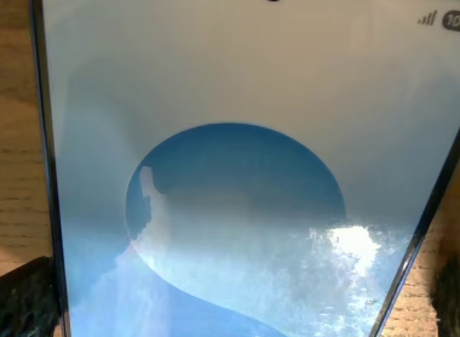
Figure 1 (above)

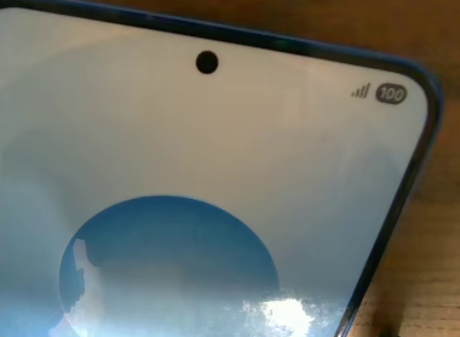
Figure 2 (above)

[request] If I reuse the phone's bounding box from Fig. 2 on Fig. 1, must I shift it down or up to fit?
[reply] Up.
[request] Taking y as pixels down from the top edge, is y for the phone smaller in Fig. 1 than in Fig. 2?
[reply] Yes.
